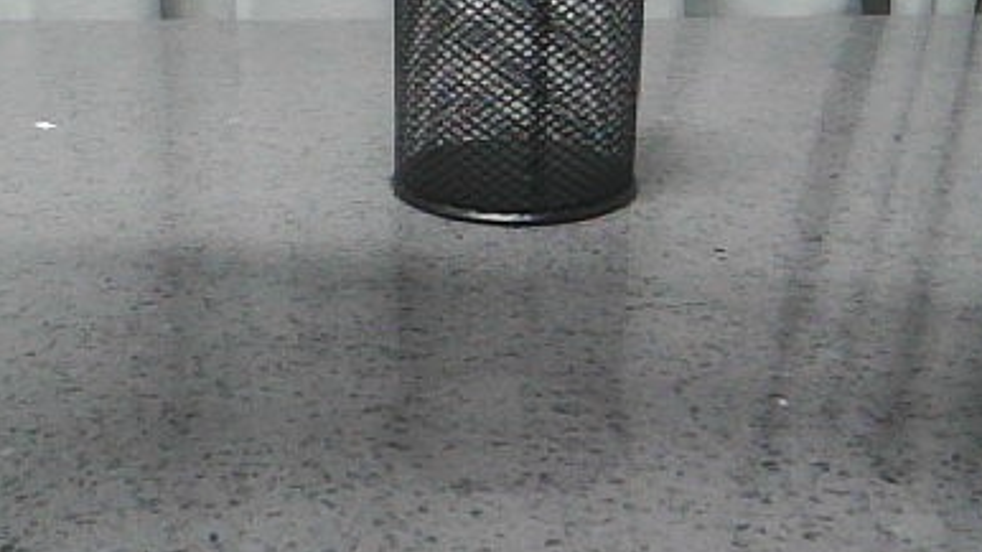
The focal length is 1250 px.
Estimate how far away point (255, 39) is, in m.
0.677
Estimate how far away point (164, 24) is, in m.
0.711
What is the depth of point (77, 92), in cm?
68.2
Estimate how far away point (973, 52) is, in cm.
70.6
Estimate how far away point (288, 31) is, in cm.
67.6
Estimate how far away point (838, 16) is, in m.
0.710
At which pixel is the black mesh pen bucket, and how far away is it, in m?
(530, 120), 0.370 m
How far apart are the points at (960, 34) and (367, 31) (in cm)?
32.7
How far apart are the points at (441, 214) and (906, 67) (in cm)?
42.0
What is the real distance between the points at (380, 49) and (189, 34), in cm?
11.7
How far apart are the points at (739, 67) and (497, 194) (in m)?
0.393
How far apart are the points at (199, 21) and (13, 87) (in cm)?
11.5
